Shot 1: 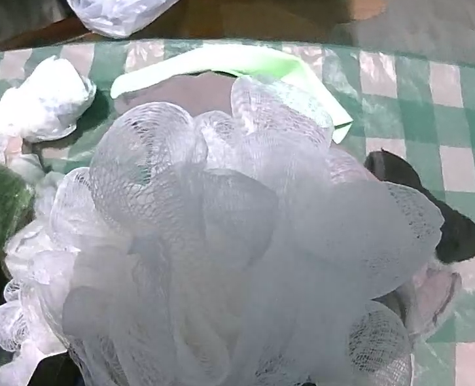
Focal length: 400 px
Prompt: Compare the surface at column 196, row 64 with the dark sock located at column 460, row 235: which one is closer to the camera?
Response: dark sock located at column 460, row 235

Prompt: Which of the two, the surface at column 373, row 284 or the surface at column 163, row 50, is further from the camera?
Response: surface at column 163, row 50

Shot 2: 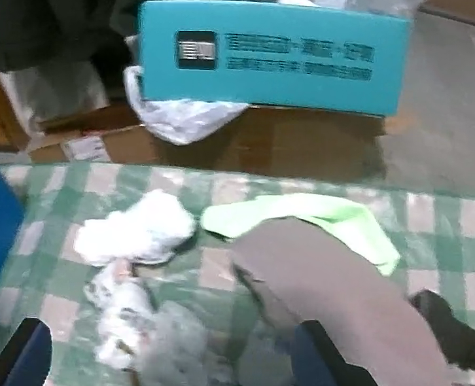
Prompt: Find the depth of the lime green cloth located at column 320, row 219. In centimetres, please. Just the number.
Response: 31.5

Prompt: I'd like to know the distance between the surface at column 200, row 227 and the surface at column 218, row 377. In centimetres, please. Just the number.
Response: 13.2

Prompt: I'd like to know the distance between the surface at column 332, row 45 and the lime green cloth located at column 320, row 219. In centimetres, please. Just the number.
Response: 26.5

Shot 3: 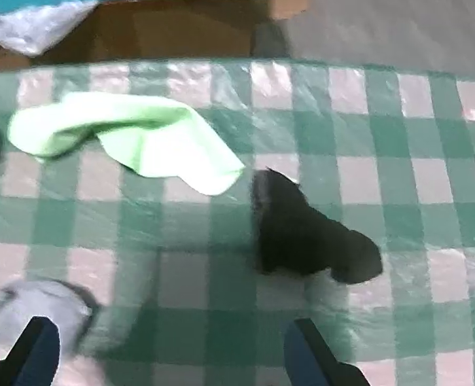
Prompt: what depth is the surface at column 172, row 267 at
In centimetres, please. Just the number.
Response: 24.7

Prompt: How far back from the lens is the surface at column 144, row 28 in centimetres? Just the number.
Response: 48.4

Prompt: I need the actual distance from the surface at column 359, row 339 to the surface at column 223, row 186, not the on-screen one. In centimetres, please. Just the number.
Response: 13.3

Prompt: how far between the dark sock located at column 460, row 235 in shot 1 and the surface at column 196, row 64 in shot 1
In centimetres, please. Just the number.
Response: 20.0

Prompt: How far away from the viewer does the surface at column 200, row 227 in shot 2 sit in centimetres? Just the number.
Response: 34.5

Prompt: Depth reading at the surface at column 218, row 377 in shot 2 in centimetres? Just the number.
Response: 25.9

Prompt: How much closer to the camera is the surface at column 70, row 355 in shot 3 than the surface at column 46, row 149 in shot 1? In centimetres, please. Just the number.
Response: 5.6

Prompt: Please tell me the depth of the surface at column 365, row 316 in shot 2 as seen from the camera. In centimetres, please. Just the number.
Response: 25.2

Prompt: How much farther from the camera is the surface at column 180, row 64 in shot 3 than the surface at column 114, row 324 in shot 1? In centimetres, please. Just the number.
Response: 19.1

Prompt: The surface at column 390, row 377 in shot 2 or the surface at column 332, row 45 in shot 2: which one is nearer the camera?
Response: surface at column 390, row 377 in shot 2

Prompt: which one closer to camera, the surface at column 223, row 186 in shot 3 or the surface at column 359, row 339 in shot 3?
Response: surface at column 359, row 339 in shot 3

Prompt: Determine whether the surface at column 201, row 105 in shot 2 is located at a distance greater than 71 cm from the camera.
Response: No.

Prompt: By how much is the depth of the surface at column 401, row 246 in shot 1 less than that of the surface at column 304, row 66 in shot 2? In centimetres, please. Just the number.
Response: 38.0

